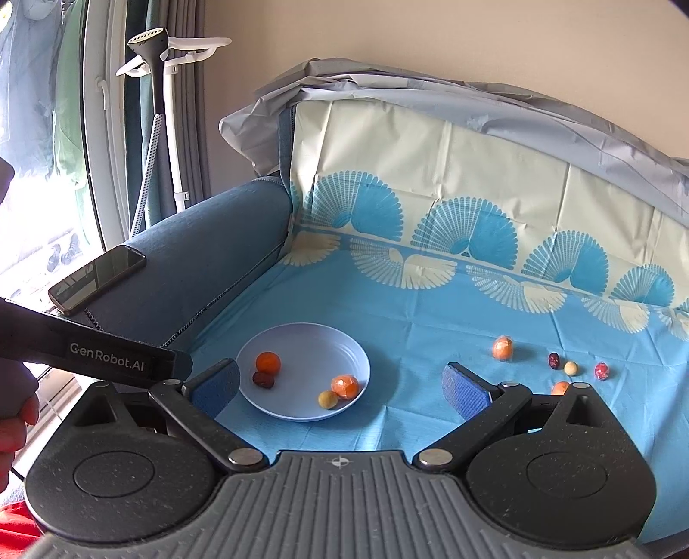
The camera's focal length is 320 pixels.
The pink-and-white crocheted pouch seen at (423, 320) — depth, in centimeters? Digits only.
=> no pink-and-white crocheted pouch visible
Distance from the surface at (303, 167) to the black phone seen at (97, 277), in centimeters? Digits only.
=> 58.3
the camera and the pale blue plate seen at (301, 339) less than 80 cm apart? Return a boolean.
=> true
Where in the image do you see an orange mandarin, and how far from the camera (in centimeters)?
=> (268, 362), 45.3 cm
